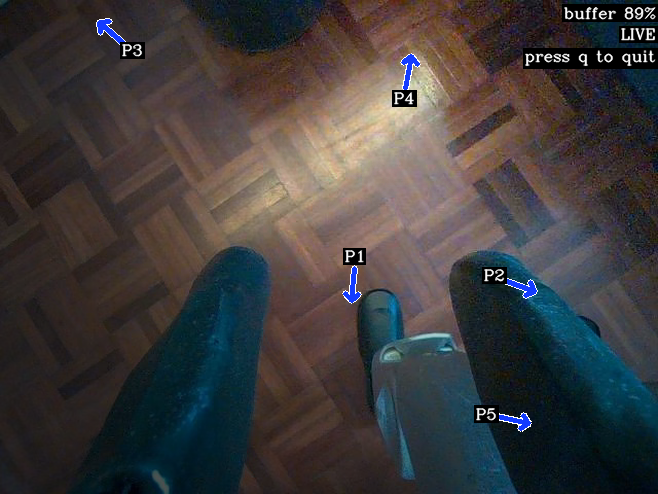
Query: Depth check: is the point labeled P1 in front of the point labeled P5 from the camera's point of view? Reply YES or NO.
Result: NO
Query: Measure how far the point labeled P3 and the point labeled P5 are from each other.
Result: 897 mm
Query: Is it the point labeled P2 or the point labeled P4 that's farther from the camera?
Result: the point labeled P4
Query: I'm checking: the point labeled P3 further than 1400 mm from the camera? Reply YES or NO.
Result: NO
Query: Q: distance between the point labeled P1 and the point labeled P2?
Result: 587 mm
